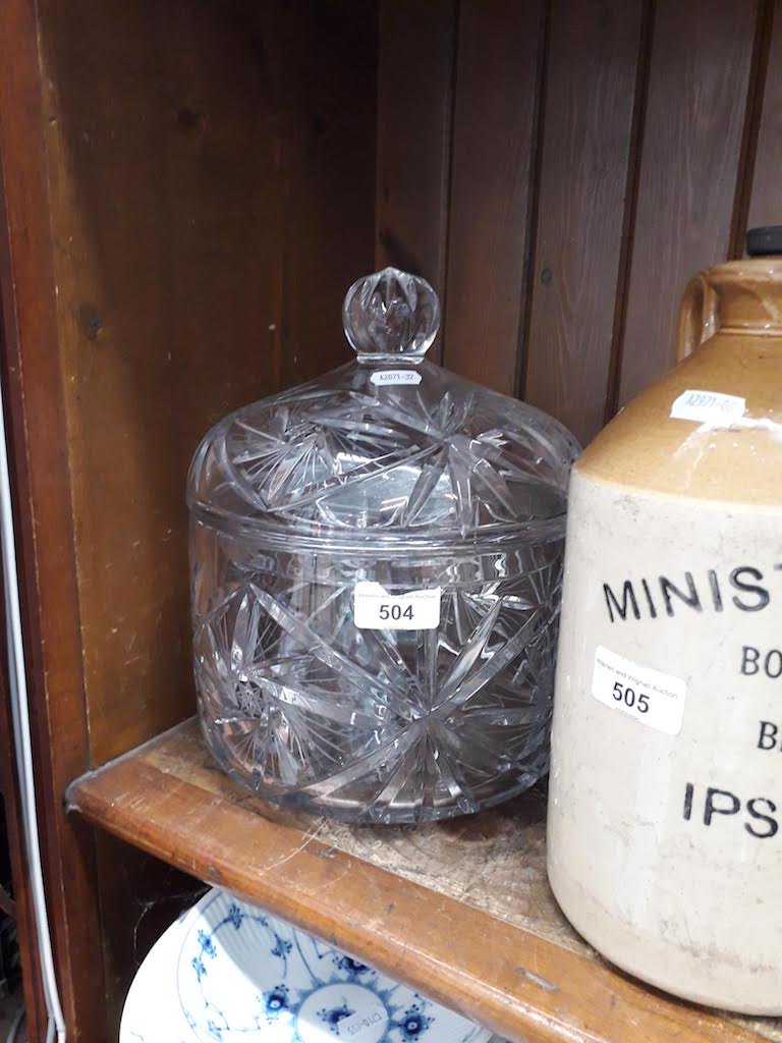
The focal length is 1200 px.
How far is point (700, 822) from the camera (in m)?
0.42
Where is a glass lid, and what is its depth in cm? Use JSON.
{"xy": [385, 446], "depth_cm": 55.6}
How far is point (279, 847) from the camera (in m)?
0.52
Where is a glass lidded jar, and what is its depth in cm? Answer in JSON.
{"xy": [380, 577], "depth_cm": 52.8}
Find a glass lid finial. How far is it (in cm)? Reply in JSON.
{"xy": [390, 316], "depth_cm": 58.8}
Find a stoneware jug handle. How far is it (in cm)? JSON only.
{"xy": [696, 315], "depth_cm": 45.9}
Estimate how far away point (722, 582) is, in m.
0.40
